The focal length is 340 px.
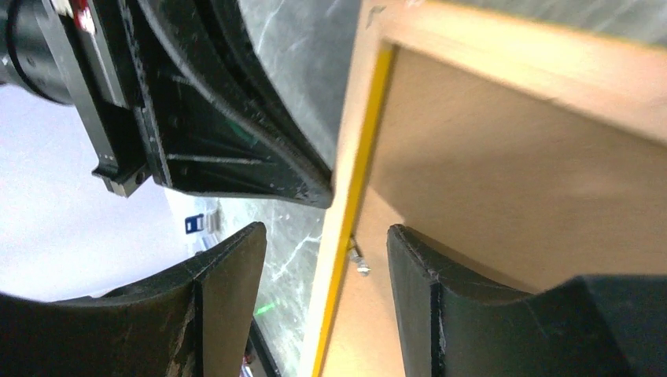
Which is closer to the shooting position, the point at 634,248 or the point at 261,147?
the point at 634,248

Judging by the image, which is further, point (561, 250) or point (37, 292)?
point (37, 292)

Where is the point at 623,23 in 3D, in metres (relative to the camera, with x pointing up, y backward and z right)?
(0.040, -0.084, 0.070)

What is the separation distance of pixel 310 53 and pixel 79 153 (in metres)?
0.453

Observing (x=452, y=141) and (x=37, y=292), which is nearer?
(x=452, y=141)

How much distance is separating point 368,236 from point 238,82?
0.310 ft

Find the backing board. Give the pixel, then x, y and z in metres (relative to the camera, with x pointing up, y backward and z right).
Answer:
(512, 197), at (-0.003, -0.107, 0.054)

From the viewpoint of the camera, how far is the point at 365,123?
14.6cm

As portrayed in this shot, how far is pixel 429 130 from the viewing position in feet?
0.417

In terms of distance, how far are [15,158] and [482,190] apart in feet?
1.892

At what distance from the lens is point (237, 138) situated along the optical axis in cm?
15.8

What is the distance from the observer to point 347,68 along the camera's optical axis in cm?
17.6

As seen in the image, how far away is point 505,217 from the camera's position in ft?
0.361

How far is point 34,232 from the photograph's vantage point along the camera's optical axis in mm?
518

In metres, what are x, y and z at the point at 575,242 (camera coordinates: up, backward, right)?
(-0.016, -0.095, 0.066)

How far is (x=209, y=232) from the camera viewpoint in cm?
47.3

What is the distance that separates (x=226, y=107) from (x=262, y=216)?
0.657ft

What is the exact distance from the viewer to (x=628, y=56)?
0.247ft
